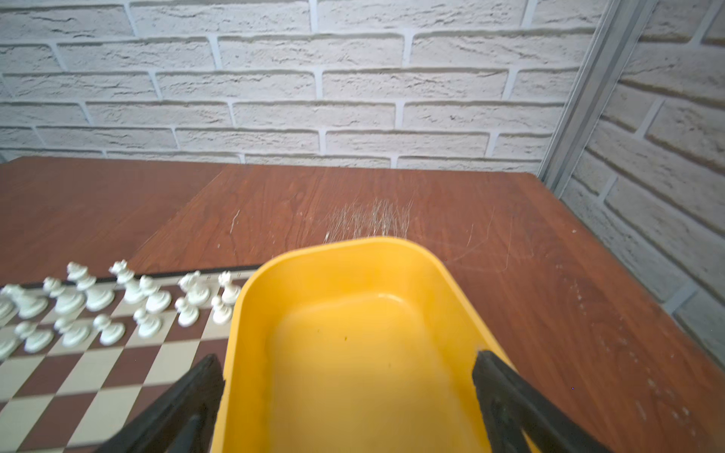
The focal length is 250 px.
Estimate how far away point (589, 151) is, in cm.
40.7
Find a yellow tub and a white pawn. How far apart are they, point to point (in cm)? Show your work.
Yellow tub: at (358, 335), depth: about 23.0 cm
White pawn: at (187, 310), depth: about 23.1 cm
Difference across the image: about 15.7 cm
Depth difference = 23.1 - 23.0 = 0.1 cm
Distance = sqrt(difference across the image^2 + depth difference^2) = sqrt(15.7^2 + 0.1^2) = 15.7 cm
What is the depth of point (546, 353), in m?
0.22
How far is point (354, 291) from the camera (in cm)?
25.5
